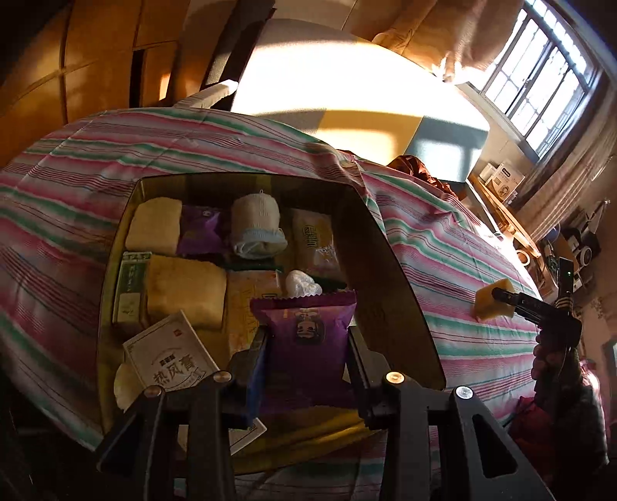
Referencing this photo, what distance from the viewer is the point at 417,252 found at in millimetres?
354

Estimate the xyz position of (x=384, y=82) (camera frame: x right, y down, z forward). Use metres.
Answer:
(0.309, -0.744, 0.684)

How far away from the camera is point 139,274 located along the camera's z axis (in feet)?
0.543

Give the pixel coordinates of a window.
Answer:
[540,77]

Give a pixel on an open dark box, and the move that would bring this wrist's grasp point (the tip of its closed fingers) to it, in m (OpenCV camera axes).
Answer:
(386,278), offset (0.091, -0.026, 0.130)

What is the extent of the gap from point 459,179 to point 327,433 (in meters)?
1.195

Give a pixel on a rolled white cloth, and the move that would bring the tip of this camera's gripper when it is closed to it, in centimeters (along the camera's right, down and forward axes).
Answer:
(257, 225), offset (-4.9, -7.8, 9.7)

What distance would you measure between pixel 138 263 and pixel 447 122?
115.1 cm

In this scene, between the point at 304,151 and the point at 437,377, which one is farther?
the point at 304,151

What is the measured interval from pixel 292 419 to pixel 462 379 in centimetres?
24.0

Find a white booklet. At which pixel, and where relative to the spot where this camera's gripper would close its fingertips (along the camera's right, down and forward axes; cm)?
[172, 357], offset (-8.3, 1.9, -0.8)

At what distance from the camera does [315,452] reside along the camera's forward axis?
123 millimetres

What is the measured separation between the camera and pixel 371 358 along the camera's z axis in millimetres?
94

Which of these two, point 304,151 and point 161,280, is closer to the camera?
point 161,280

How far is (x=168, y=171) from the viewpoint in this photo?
289 millimetres

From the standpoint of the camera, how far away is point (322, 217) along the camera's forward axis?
29.0 cm

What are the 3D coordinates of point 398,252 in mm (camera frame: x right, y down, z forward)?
(139, -27, 340)

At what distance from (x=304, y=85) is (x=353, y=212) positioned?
76.8 centimetres

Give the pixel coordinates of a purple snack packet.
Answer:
(307,343)

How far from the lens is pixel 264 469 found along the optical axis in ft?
0.330

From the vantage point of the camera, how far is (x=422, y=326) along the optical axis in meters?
0.211

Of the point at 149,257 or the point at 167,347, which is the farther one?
the point at 149,257
